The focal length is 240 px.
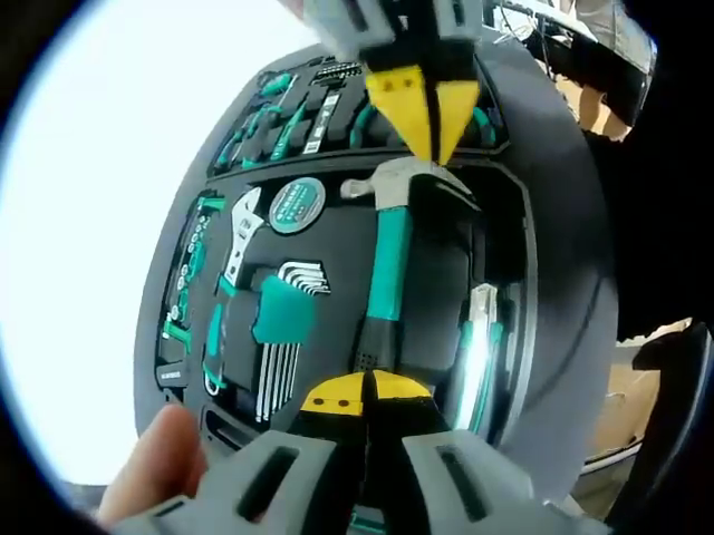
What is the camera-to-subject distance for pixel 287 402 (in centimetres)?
14.1

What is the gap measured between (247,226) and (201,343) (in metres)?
0.122

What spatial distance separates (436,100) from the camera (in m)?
0.086

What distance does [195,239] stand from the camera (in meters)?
0.225

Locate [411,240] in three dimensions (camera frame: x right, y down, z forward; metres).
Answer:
(0.031, -0.017, 0.144)

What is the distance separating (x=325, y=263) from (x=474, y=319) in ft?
0.342

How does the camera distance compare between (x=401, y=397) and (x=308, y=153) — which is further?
(x=308, y=153)

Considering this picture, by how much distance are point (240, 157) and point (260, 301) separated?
207 millimetres

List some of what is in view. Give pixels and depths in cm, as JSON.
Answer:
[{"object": "adjustable wrench", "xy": [235, 234], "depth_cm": 20.2}, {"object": "hammer", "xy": [385, 258], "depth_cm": 14.0}, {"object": "open toolbox", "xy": [446, 262], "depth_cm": 13.7}, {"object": "utility knife", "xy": [481, 334], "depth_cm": 12.2}, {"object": "round tape measure", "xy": [296, 203], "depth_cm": 18.5}]

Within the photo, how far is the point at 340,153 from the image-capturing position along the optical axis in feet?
0.621

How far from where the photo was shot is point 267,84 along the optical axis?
31.3cm

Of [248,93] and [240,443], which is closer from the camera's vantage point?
[240,443]

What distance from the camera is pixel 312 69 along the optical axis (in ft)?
0.943

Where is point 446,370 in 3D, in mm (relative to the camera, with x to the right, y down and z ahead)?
(49, 59, 119)

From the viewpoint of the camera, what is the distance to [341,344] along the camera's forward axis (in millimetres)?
142

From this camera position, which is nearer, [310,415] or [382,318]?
[310,415]

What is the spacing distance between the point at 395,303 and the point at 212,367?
0.171 meters

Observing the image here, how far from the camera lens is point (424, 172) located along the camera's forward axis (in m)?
0.136
